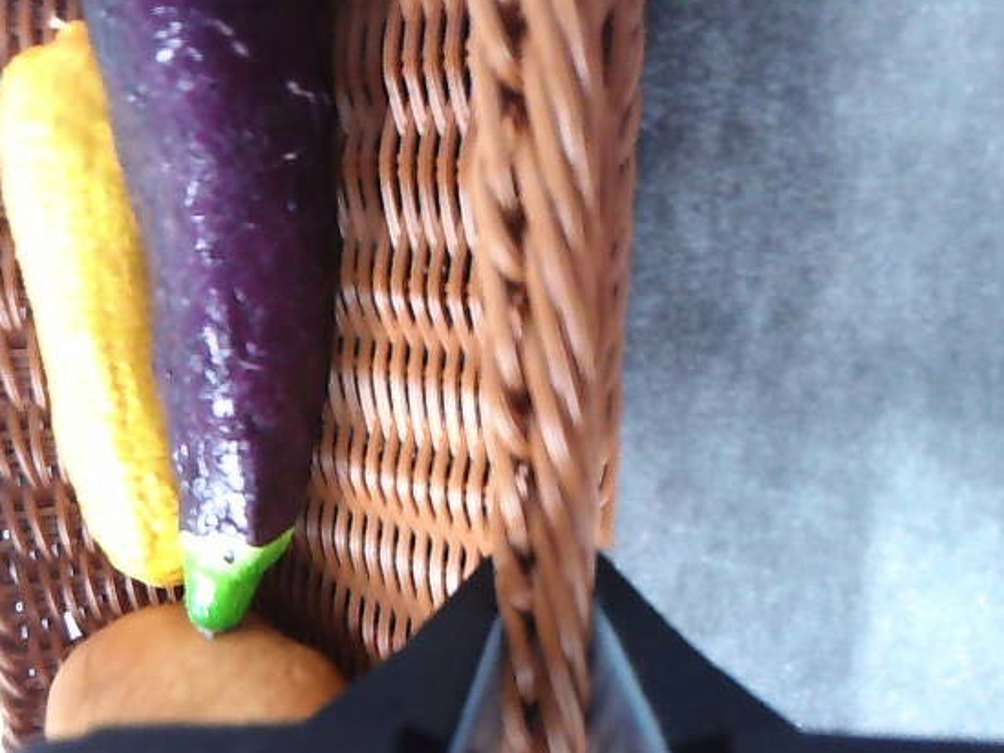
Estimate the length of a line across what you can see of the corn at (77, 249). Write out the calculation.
True span ≈ 11.4 cm
Edges: (34, 48), (151, 586)
Span in the image = √((151 − 34)² + (586 − 48)²) = 551 px
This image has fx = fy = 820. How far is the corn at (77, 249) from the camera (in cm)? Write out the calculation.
Distance from the camera = focal length × true span ÷ span in the image = 820 × 11.4 ÷ 551 = 17.0 cm
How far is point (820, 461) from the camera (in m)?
0.143
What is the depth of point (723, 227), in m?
0.142
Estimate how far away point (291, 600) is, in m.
0.193
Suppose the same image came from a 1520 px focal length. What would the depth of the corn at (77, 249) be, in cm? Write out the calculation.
Distance from the camera = focal length × true span ÷ span in the image = 1520 × 11.4 ÷ 551 = 31.4 cm
